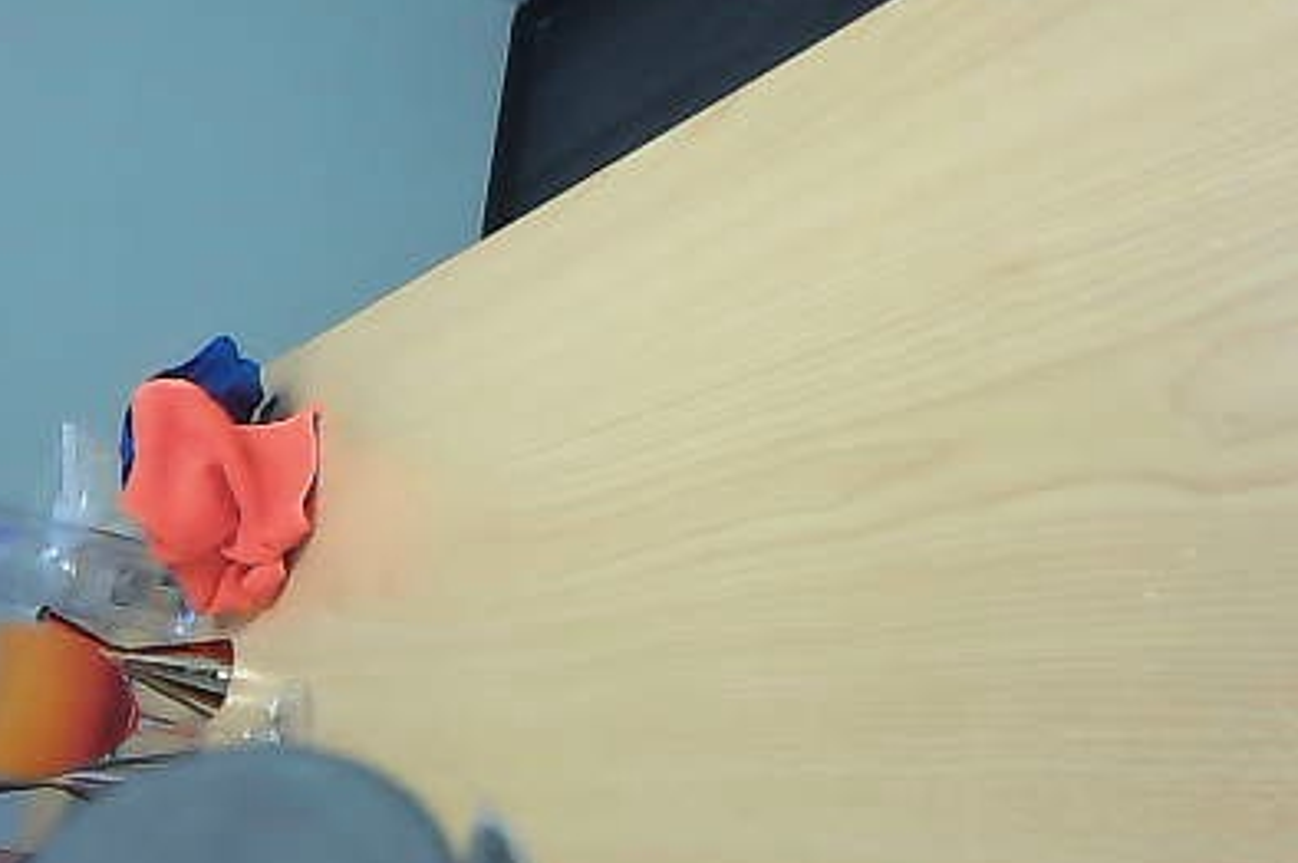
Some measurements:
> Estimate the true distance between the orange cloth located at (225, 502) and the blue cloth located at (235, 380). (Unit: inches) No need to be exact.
Straight-line distance, the orange cloth located at (225, 502) to the blue cloth located at (235, 380): 4 in.
